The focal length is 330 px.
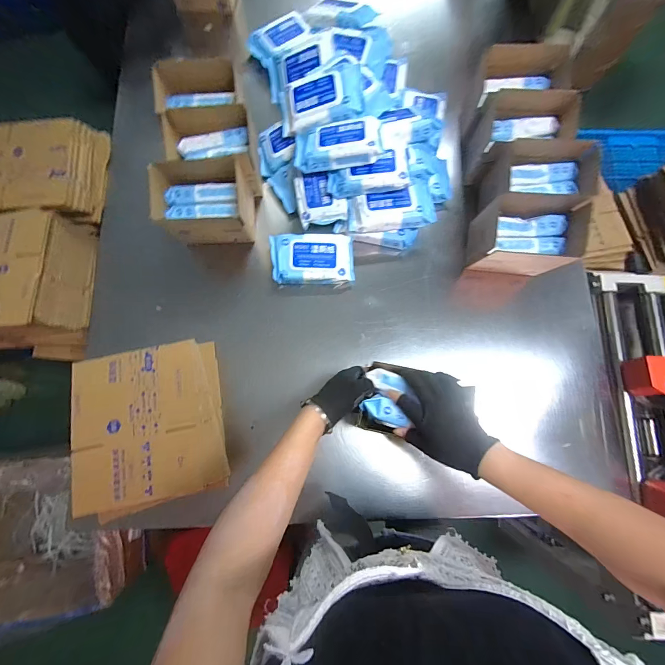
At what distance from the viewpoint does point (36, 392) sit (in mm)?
1578

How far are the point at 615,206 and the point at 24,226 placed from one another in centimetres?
164.0

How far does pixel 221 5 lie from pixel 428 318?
41.34 inches

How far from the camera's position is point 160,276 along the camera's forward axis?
0.77 meters

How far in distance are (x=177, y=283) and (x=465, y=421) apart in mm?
684

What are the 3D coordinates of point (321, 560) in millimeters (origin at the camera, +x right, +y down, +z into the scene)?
(-16, 330, 484)

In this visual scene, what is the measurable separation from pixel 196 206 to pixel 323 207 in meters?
0.27

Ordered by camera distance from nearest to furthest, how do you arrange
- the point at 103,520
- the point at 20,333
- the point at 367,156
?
the point at 103,520
the point at 367,156
the point at 20,333

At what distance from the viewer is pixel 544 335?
2.464ft

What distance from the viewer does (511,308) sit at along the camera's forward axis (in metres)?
0.76

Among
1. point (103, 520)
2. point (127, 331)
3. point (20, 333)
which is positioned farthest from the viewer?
point (20, 333)

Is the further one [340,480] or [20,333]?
[20,333]

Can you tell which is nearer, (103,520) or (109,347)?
(103,520)

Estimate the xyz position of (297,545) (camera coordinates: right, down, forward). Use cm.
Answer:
(-8.0, 48.6, 76.3)

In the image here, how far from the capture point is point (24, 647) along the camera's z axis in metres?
0.87

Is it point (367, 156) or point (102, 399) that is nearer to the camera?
point (102, 399)

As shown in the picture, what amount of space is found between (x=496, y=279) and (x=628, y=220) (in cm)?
69.8

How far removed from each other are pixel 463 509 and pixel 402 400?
0.34 meters

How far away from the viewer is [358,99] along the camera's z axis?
70.8 centimetres

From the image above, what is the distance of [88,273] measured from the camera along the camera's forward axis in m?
0.88

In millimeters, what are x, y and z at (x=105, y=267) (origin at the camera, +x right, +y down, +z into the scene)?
(-506, -144, 746)

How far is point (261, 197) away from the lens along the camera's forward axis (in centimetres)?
81.4

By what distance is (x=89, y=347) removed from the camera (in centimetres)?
73.6
